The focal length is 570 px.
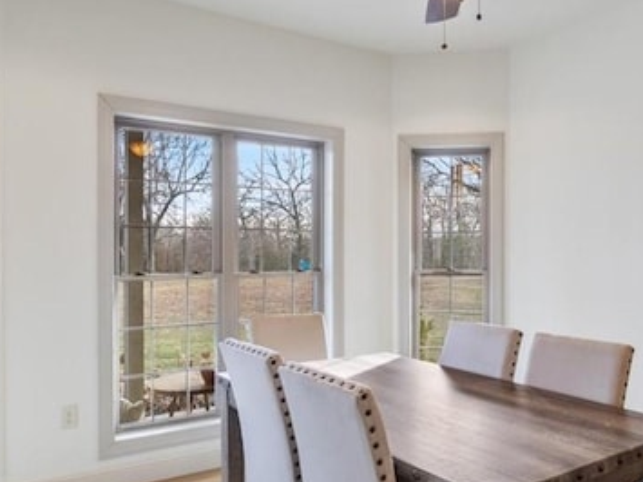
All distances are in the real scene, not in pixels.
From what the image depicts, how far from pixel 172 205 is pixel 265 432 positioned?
1.98m

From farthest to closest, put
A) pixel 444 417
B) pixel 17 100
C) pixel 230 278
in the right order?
pixel 230 278, pixel 17 100, pixel 444 417

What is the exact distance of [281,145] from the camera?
4017mm

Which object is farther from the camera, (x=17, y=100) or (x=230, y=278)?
(x=230, y=278)

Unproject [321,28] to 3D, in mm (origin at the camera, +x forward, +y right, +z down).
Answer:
(3801, 15, -1370)

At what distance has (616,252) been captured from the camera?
10.9 ft

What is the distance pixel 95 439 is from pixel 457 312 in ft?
8.15

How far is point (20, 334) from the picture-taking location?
3.05 m

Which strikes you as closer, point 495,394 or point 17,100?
point 495,394

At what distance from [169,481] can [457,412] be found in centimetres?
213

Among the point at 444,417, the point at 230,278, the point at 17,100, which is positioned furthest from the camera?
the point at 230,278

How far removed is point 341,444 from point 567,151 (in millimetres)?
2845

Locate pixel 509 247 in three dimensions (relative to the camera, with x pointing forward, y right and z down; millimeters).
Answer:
(3964, 1341, 48)

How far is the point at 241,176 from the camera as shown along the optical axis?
3.85 m

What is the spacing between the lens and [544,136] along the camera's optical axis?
377cm

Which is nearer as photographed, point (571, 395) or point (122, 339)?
point (571, 395)

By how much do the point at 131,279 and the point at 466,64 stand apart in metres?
2.68

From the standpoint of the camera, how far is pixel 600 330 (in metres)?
3.39

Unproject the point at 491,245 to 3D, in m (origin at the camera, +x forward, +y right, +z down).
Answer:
(4.02, 1.23, 0.04)

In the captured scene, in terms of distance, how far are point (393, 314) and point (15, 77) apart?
272cm

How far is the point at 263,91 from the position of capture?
379cm

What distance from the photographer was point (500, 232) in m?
3.99

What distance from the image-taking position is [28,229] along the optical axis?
3.08 metres
